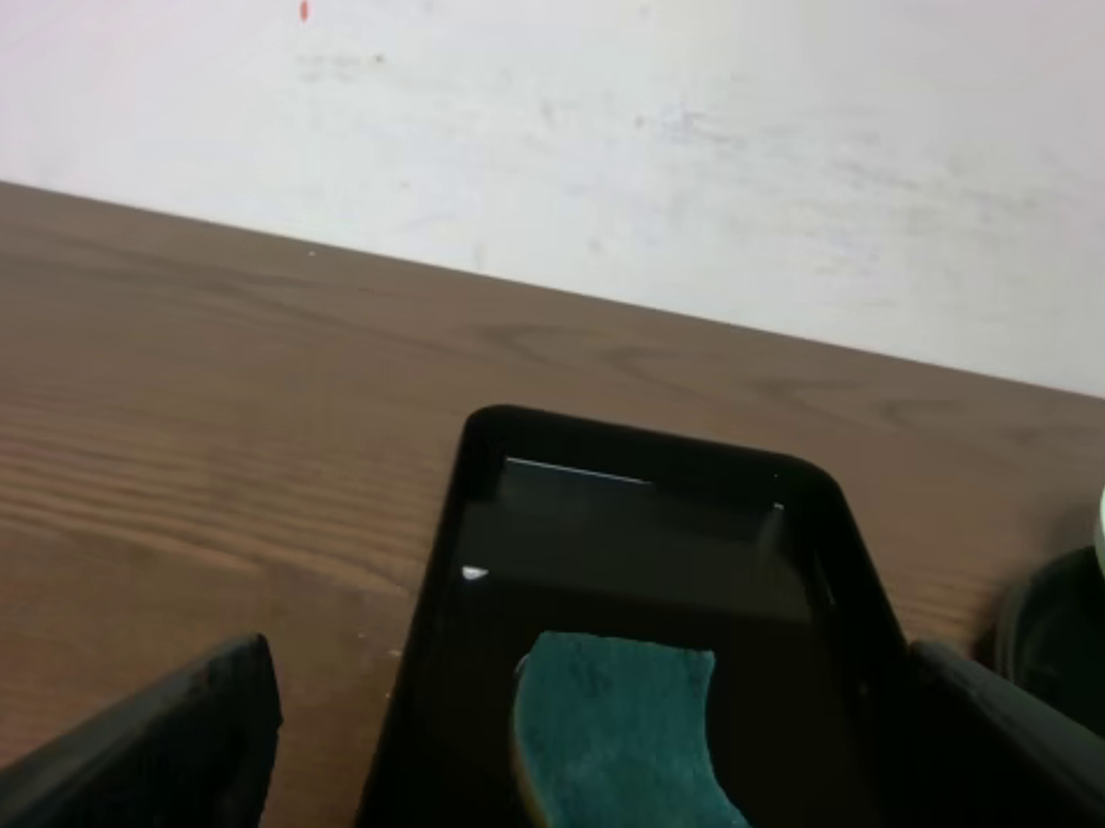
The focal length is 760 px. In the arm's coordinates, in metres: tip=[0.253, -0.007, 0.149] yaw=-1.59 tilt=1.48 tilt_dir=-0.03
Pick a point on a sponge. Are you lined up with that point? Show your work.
Sponge: at (610, 698)
Spot straight below the gripper: below the image
Error right in the image ≈ 0.037 m
Error up in the image ≈ 0.104 m
Image right, in the arm's axes = (cos(yaw), sin(yaw)) = (cos(-1.59), sin(-1.59)) = (-0.019, -1.000)
Image up, in the arm's axes = (-sin(yaw), cos(yaw)) = (1.000, -0.019)
Move = error right * image right + error up * image up = 0.037 * (-0.019, -1.000) + 0.104 * (1.000, -0.019) = (0.103, -0.039) m
New position = tip + move = (0.253, -0.007) + (0.103, -0.039) = (0.356, -0.046) m
Distance to move = sqrt(0.103^2 + (-0.039)^2) = 0.110 m
Lined up (within 0.02 m)? 0.110 >= 0.02, so no
